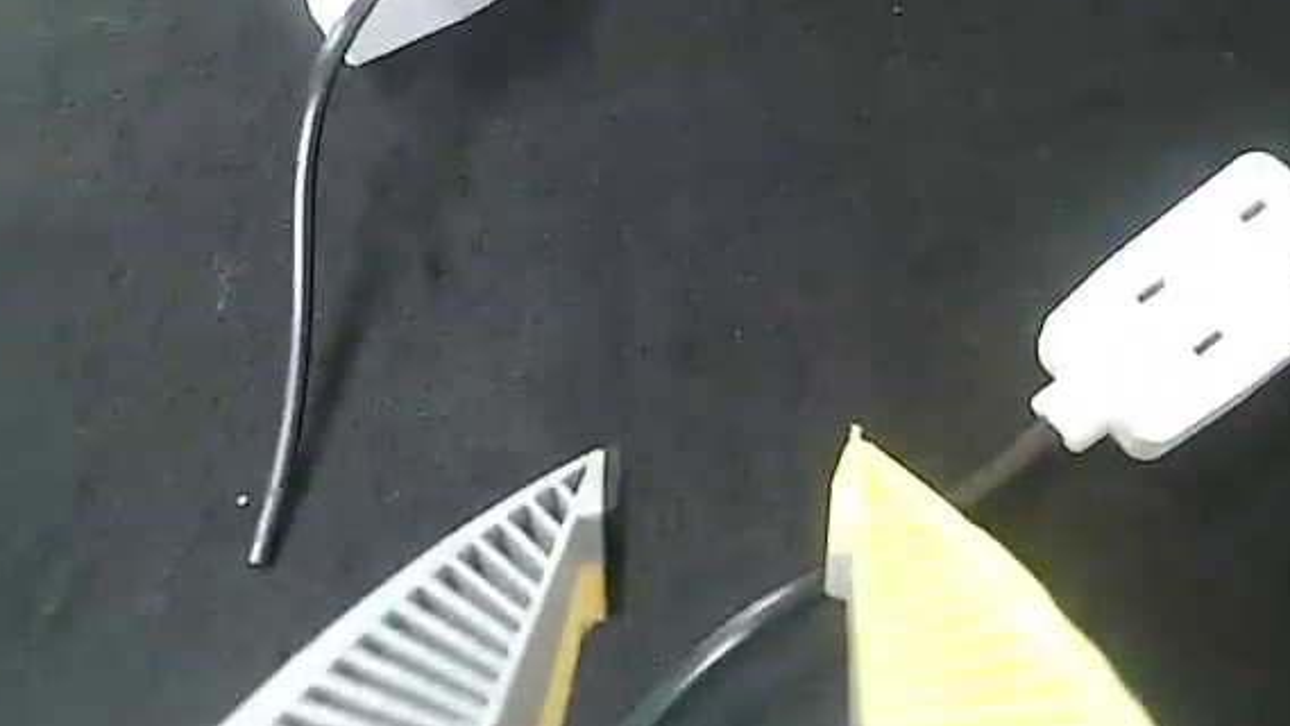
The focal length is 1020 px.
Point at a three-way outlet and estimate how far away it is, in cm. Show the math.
Position in the image: (1218, 305)
Edge pixels: (1137, 236), (1256, 388)
Span in pixels = √((1256 − 1137)² + (388 − 236)²) = 193 px
Physical span ≈ 2.8 cm
Distance = focal length × physical span ÷ span in pixels = 1020 × 2.8 ÷ 193 = 14.8 cm
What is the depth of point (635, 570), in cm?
17.4
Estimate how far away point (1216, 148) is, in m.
0.174
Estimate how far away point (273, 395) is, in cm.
20.4
